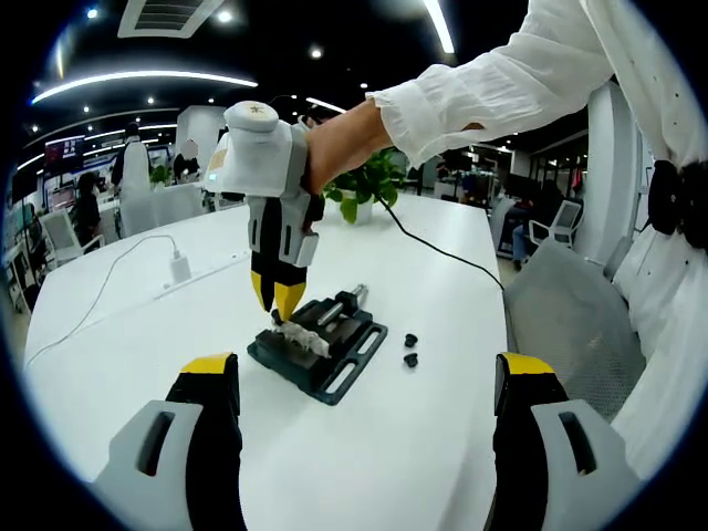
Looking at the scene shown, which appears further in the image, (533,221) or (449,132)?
(533,221)

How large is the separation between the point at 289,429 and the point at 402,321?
23.6cm

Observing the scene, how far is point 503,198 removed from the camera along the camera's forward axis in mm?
2675

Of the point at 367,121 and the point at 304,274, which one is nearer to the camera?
the point at 367,121

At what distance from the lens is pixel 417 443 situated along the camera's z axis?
167 mm

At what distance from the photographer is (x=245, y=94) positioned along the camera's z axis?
4201 mm

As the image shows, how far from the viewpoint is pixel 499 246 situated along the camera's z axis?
2741 mm

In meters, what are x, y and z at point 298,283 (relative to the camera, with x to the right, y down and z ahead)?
(-0.064, 0.026, 0.223)

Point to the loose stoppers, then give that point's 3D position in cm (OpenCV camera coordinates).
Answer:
(410, 360), at (5.9, 12.7, 26.5)

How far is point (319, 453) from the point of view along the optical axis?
153 mm

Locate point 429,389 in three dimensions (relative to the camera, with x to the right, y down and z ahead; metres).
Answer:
(0.077, 0.153, 0.232)

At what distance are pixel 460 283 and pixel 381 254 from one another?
22.0 cm

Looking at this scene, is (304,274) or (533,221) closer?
(304,274)

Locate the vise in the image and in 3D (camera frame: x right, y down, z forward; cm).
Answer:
[352, 366], at (-1.3, 13.2, 26.2)

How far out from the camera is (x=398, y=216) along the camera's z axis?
107.7 cm

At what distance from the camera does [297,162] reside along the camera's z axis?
0.173 meters

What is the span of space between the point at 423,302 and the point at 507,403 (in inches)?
13.93

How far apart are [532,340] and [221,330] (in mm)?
480

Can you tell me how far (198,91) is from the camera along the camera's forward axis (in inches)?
131.22
